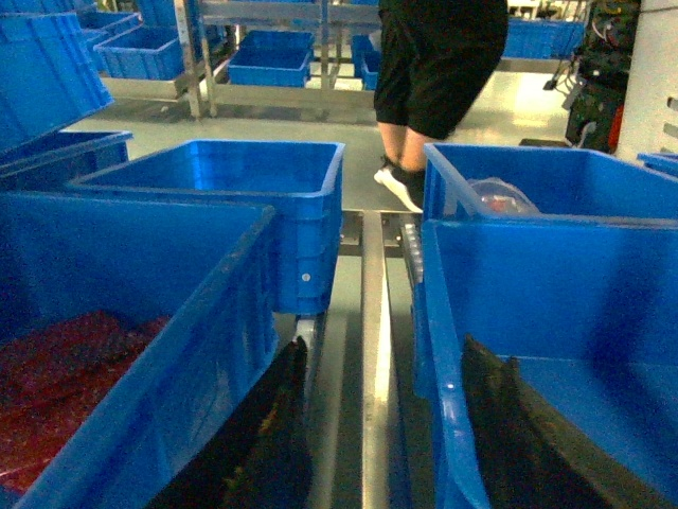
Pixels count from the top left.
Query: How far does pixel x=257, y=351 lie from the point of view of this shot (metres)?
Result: The camera is 0.423 m from pixel x=257, y=351.
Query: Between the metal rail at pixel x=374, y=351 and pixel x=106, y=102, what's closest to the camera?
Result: the metal rail at pixel x=374, y=351
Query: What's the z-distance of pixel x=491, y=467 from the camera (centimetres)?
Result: Looks like 7.5 cm.
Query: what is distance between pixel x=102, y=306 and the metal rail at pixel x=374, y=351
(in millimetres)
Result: The distance is about 331 mm.
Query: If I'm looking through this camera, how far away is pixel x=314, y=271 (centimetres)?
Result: It's roughly 53.7 cm from the lens.
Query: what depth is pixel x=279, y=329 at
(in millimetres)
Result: About 568 mm.
